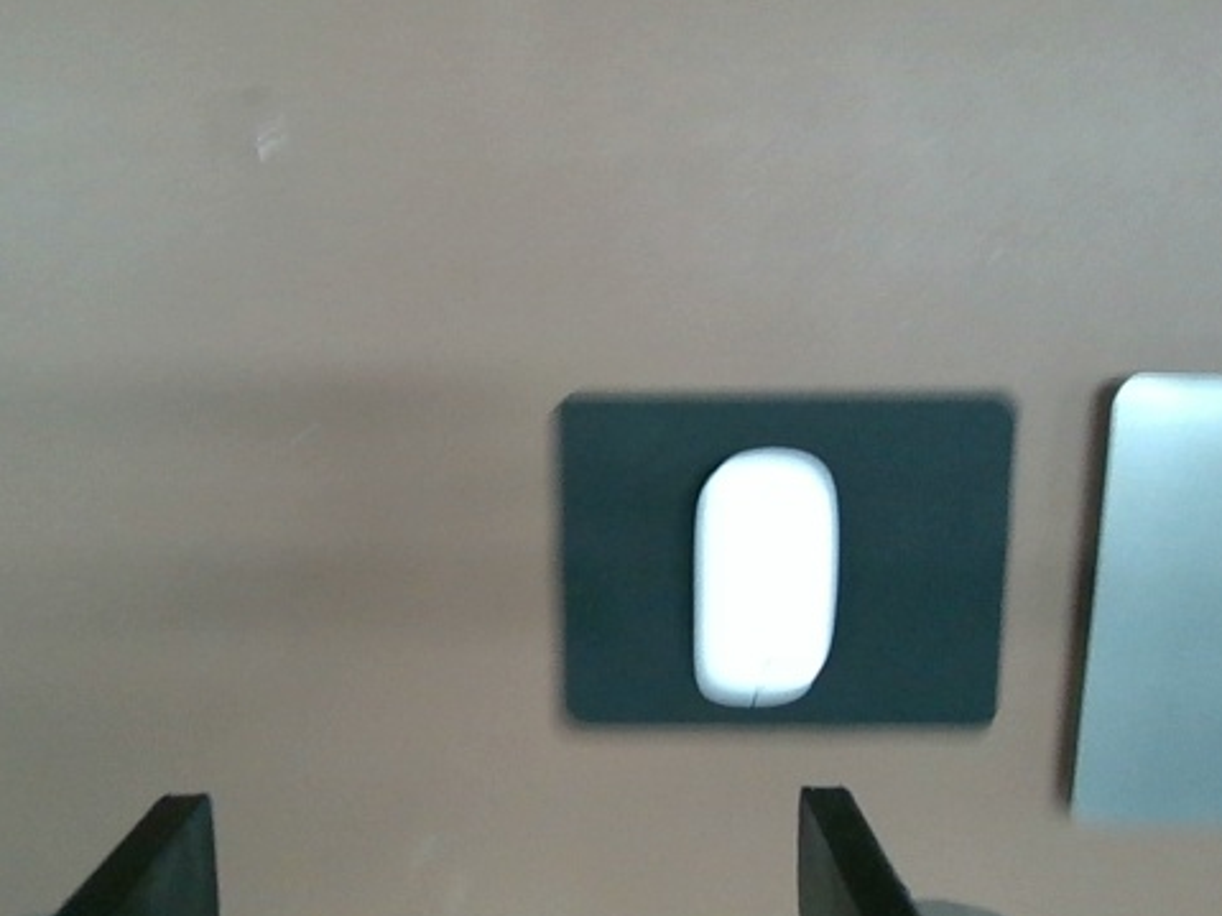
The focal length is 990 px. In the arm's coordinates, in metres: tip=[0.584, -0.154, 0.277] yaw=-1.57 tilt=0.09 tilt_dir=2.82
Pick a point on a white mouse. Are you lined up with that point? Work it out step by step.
White mouse: at (766, 511)
Where the gripper would land: (570, 461)
Gap right in the image ≈ 0.087 m
Gap up in the image ≈ -0.022 m
Image right, in the arm's axes = (cos(yaw), sin(yaw)) = (cos(-1.57), sin(-1.57)) = (0.001, -1.000)
Image up, in the arm's axes = (-sin(yaw), cos(yaw)) = (1.000, 0.001)
Move = gap right * image right + gap up * image up = 0.087 * (0.001, -1.000) + (-0.022) * (1.000, 0.001) = (-0.022, -0.087) m
New position = tip + move = (0.584, -0.154) + (-0.022, -0.087) = (0.562, -0.241) m
Length of the move = sqrt((-0.022)^2 + (-0.087)^2) = 0.090 m
Lined up (within 0.02 m)? 0.090 >= 0.02, so no
